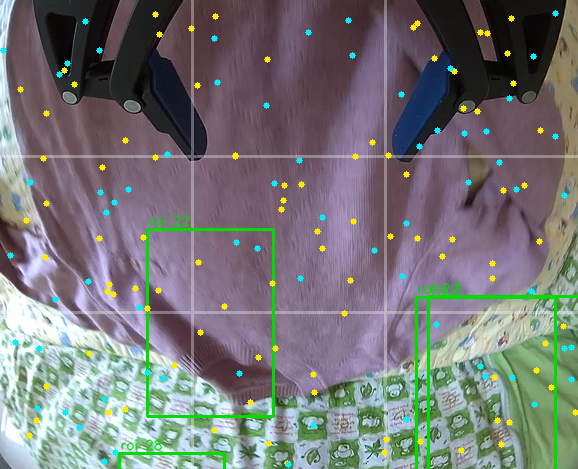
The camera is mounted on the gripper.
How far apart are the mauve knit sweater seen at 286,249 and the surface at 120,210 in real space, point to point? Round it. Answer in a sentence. In the real scene, the mauve knit sweater seen at 286,249 and the surface at 120,210 are separated by 17 centimeters, point to point.
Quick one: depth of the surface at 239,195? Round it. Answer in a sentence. The surface at 239,195 appears at a camera distance of 19 centimeters.
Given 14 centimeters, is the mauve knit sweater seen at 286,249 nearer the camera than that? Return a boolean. false
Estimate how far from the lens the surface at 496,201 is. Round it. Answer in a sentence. The surface at 496,201 lies at roughly 16 centimeters from the camera.
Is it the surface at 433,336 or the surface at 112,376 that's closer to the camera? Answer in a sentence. For the surface at 433,336 versus the surface at 112,376, closer to the camera is the surface at 433,336.
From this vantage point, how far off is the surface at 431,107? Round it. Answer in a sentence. Looking through the camera, the surface at 431,107 is about 7 centimeters away.
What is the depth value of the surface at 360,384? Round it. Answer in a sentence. The camera sees the surface at 360,384 at a depth of 30 centimeters.
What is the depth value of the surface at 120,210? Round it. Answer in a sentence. In this image, the depth of the surface at 120,210 is roughly 21 centimeters.
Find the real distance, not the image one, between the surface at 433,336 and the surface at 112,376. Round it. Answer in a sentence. The direct distance between the surface at 433,336 and the surface at 112,376 works out to 49 centimeters.
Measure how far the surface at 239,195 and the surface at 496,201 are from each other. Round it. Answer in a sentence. distance from the surface at 239,195 to the surface at 496,201 is roughly 22 centimeters
